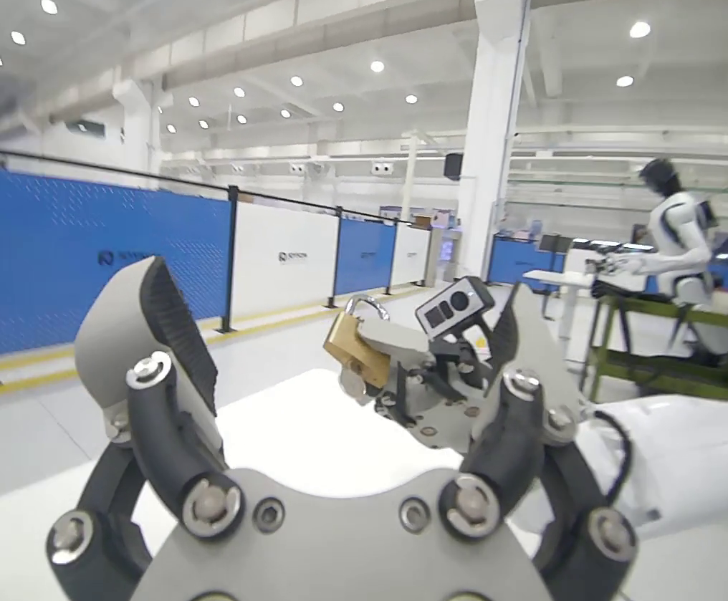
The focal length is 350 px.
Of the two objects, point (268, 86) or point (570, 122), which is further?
point (268, 86)

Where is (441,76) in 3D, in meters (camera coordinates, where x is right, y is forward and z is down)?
(1.654, 6.851, -4.731)

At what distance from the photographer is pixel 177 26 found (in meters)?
6.72

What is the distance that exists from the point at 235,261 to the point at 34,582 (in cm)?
252.0

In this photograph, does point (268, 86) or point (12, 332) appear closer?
point (12, 332)

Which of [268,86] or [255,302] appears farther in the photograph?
[268,86]

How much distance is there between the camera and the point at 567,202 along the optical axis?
21.786 feet

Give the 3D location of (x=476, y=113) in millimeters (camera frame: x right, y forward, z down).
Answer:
(2004, 5852, -3323)

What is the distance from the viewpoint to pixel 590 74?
6.32 meters

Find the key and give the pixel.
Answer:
(353, 386)

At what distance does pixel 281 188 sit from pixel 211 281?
599.8 centimetres

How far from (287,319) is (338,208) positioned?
132.1cm

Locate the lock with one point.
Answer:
(357, 348)

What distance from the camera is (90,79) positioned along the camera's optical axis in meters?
7.53

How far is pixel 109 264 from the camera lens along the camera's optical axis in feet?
6.15

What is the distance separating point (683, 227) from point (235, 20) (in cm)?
878.1

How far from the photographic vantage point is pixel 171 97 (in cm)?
800.9

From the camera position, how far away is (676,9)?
4.64m

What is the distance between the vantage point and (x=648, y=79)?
5.97m
